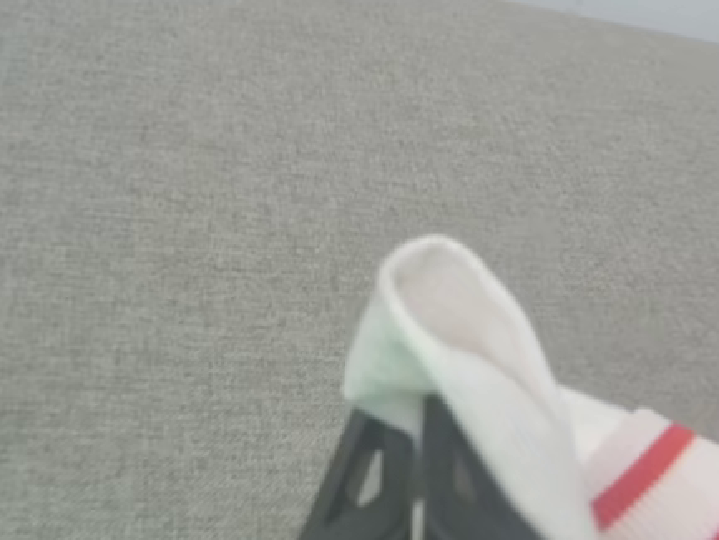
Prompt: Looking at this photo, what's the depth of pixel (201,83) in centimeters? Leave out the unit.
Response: 28.0

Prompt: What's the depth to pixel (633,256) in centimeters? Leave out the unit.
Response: 25.1

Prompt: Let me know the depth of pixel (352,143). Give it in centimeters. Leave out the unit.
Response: 26.9

